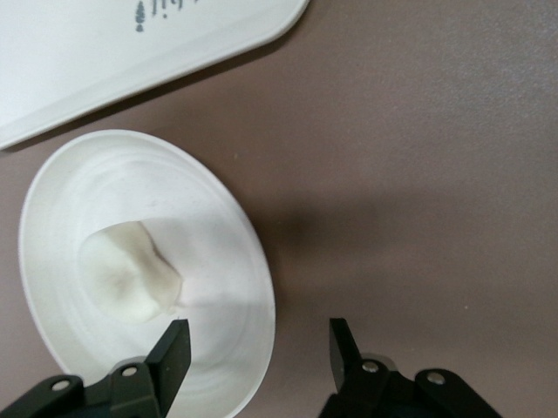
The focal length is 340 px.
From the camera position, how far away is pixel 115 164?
0.22m

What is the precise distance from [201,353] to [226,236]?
0.09 meters

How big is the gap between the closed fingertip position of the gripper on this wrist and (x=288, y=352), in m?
0.05

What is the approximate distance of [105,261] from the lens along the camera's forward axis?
0.666ft

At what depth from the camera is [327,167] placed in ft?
0.59

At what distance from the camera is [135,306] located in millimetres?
205

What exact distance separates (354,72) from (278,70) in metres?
0.04

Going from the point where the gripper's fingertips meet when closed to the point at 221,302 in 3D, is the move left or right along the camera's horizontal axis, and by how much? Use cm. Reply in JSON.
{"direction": "left", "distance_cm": 2.7}

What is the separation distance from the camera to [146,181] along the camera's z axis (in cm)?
21.7

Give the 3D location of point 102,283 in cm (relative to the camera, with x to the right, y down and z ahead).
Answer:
(-10.9, 4.4, 20.4)

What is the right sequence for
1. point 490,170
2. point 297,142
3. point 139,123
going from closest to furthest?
point 490,170 < point 297,142 < point 139,123

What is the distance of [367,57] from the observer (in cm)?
16.3

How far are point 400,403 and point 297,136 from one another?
130 mm

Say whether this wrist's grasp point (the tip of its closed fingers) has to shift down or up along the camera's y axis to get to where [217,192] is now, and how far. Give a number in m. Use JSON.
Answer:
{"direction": "up", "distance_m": 0.070}

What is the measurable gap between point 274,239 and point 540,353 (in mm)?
142

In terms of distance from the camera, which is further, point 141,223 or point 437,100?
point 141,223

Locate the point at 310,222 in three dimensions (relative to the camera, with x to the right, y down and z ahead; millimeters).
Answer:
(16, 7, 187)

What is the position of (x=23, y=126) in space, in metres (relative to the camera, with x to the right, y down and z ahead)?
(-0.195, -0.063, 0.252)

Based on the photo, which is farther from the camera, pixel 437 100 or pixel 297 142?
pixel 297 142

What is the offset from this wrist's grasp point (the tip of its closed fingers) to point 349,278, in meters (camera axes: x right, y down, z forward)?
(0.048, -0.023, 0.021)

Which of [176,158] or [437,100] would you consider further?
[176,158]

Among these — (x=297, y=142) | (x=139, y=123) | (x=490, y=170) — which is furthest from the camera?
(x=139, y=123)

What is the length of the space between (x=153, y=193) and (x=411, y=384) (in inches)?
7.03

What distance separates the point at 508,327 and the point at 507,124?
0.10 meters

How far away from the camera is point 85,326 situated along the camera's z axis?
0.26 metres

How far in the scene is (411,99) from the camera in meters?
0.16

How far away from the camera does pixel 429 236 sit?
0.547 ft
